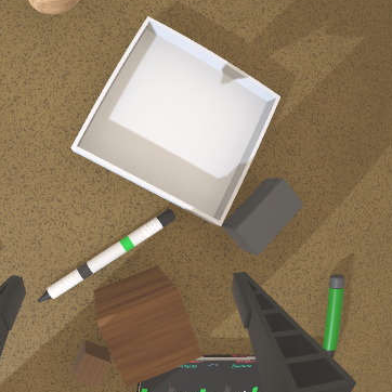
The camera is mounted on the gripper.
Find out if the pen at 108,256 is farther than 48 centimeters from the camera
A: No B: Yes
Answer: A
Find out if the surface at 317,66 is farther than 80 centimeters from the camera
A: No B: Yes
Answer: A
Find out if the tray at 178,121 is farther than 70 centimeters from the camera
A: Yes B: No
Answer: B
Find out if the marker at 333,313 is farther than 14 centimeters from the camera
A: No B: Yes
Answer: B
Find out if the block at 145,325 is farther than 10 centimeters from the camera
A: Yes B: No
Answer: A
